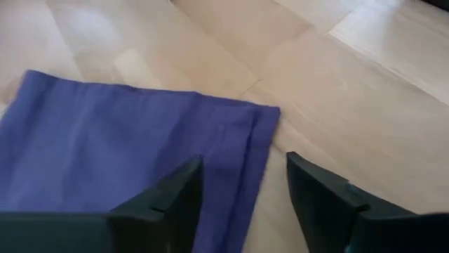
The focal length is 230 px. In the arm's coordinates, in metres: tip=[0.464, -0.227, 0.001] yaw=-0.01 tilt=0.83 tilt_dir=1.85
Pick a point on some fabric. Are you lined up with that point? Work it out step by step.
Fabric: at (97, 137)
Going straight down, the gripper lands at: (250, 172)
Gap right in the image ~ -0.097 m
Gap up in the image ~ 0.027 m
Image right, in the arm's axes = (cos(yaw), sin(yaw)) = (cos(-0.01), sin(-0.01)) = (1.000, -0.010)
Image up, in the arm's axes = (-sin(yaw), cos(yaw)) = (0.010, 1.000)
Move = gap right * image right + gap up * image up = -0.097 * (1.000, -0.010) + 0.027 * (0.010, 1.000) = (-0.097, 0.028) m
Goal = tip + move = (0.464, -0.227) + (-0.097, 0.028) = (0.367, -0.199) m
Length of the move = sqrt((-0.097)**2 + 0.028**2) = 0.101 m
Lined up (within 0.02 m)? 0.101 >= 0.02, so no
